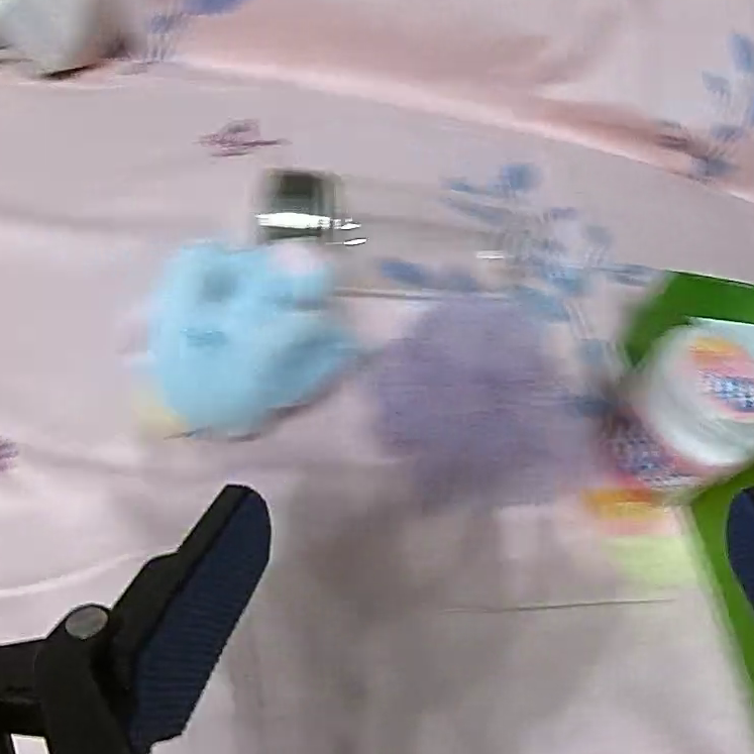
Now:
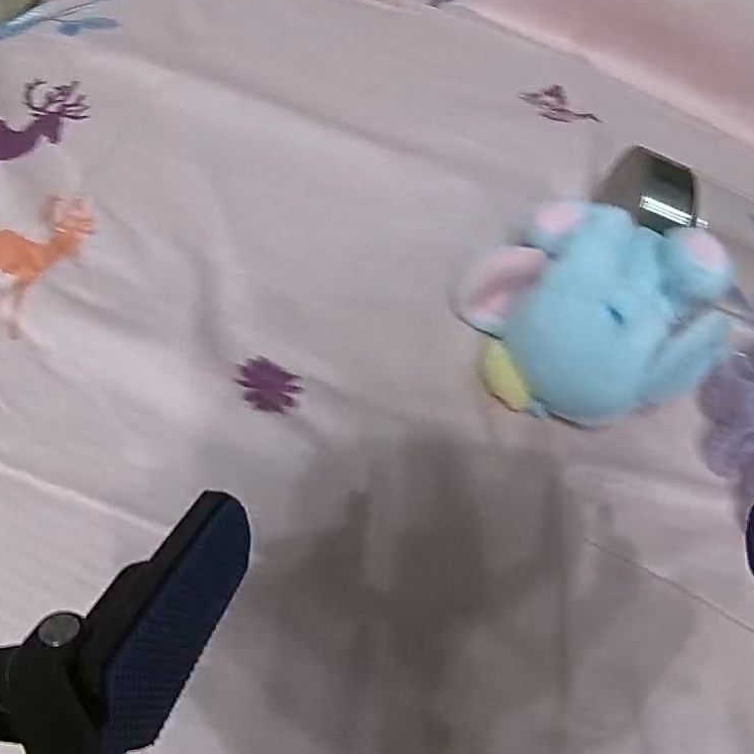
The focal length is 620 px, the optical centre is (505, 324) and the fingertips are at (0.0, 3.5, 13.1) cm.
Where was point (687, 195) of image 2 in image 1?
[316, 201]
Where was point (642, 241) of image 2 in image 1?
[237, 265]
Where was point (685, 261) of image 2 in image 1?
[268, 275]
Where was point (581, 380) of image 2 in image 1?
[195, 401]
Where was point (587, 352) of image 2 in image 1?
[189, 378]
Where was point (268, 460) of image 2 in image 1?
out of view
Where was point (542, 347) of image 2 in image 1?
[164, 380]
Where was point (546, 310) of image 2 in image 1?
[155, 347]
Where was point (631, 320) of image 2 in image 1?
[233, 338]
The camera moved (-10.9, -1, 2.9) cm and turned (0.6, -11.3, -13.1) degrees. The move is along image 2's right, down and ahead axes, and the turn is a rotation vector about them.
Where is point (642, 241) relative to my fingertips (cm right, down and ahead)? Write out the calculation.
In image 1: (237, 265)
Lens distortion: large, but it mostly cancels out here
With the camera's turn undone = (237, 265) rotated by (-0.6, 11.3, 13.1) degrees = (390, 233)
Disparity in x = 390 - 642 = -252 px
Pixels from centre = 390 - 505 = -115 px
Depth = (focal length * move right - pixels from centre * move ahead) / disparity = (620 * (-10.9) - (-115) * 2.9) / (-252) = (-6758 - (-333.5)) / (-252) = -6424.5 / (-252) = 25.5 cm
Right of the camera ~ 5.8 cm
Down from the camera ~ -3.5 cm
From the fingertips = (right, down, depth) - fingertips = (5.8, -3.5, 25.5) - (0.0, 3.5, 13.1) = (5.8, -7.0, 12.4) cm
Between the fingers? no
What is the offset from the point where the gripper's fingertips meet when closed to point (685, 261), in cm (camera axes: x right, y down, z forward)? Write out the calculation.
In image 1: (268, 275)
Lens distortion: small
With the camera's turn undone = (268, 275) rotated by (-0.6, 11.3, 13.1) degrees = (414, 248)
Disparity in x = 414 - 685 = -271 px
Pixels from centre = 414 - 505 = -91 px
Depth = (focal length * move right - pixels from centre * move ahead) / disparity = (620 * (-10.9) - (-91) * 2.9) / (-271) = (-6758 - (-263.9)) / (-271) = -6494.1 / (-271) = 24.0 cm
Right of the camera ~ 7.2 cm
Down from the camera ~ -2.5 cm
From the fingertips = (right, down, depth) - fingertips = (7.2, -2.5, 24.0) - (0.0, 3.5, 13.1) = (7.2, -6.0, 10.9) cm
Between the fingers? no
